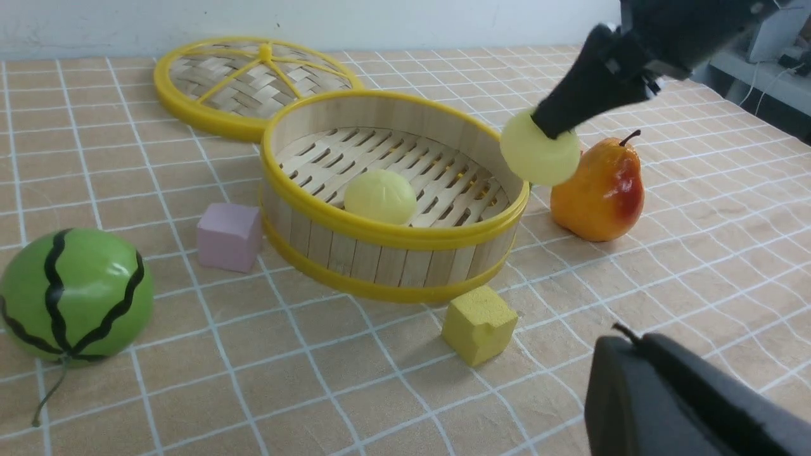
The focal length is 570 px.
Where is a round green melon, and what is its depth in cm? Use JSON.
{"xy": [77, 296], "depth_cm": 29.0}
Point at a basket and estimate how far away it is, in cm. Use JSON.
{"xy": [342, 133], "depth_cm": 54.6}
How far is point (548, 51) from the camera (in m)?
1.02
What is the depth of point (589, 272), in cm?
51.4
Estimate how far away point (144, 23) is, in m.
0.64
